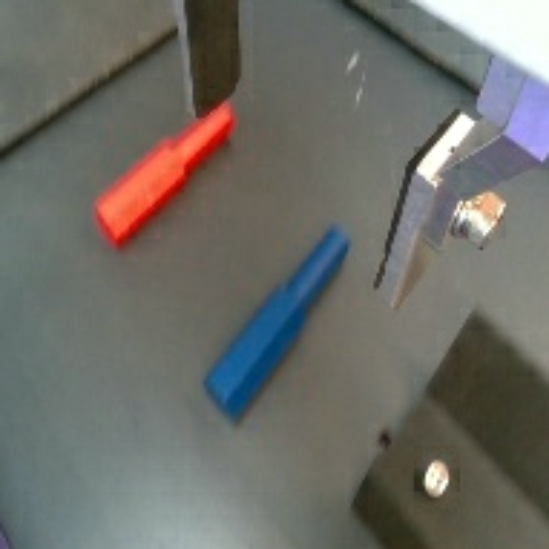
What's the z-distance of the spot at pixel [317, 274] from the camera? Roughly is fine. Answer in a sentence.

The spot at pixel [317, 274] is at a depth of 0.25 meters.

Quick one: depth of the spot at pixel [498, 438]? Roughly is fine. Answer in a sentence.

Relative to the camera, the spot at pixel [498, 438] sits at a depth of 0.21 meters.

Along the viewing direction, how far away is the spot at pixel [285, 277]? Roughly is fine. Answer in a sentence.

The spot at pixel [285, 277] sits 0.26 meters from the camera.

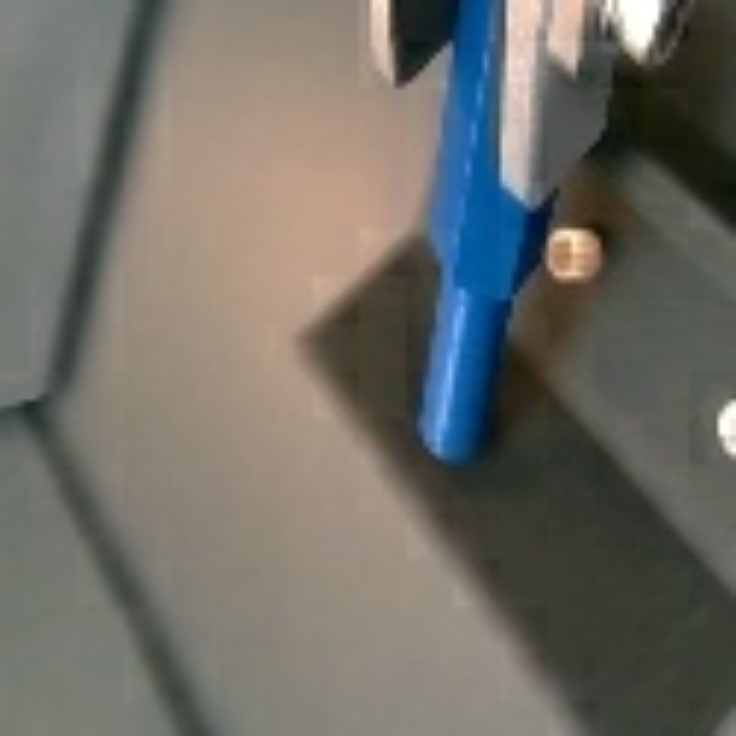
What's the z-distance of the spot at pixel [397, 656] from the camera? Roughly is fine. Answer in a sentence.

The spot at pixel [397, 656] is at a depth of 0.28 meters.

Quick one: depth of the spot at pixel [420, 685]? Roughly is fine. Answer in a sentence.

Relative to the camera, the spot at pixel [420, 685] sits at a depth of 0.27 meters.

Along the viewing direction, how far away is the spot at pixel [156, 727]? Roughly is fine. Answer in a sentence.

The spot at pixel [156, 727] sits 0.35 meters from the camera.

